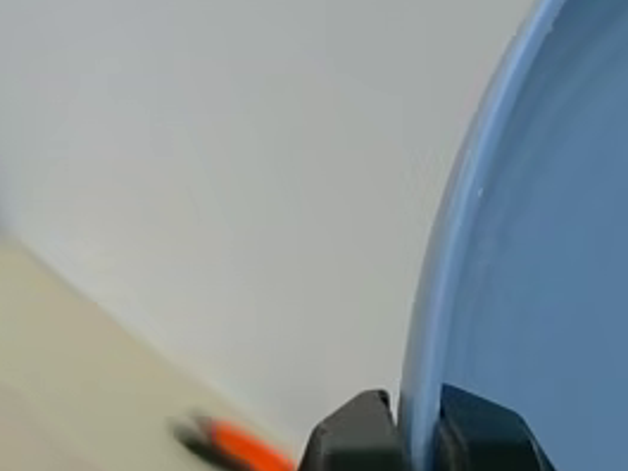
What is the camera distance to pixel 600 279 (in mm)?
124

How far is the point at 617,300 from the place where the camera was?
125 millimetres

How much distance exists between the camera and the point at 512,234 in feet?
0.388

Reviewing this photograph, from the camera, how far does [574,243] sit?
123mm

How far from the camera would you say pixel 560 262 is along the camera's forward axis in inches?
4.80

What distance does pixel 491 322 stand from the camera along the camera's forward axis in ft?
0.380

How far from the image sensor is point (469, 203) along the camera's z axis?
8.9 centimetres
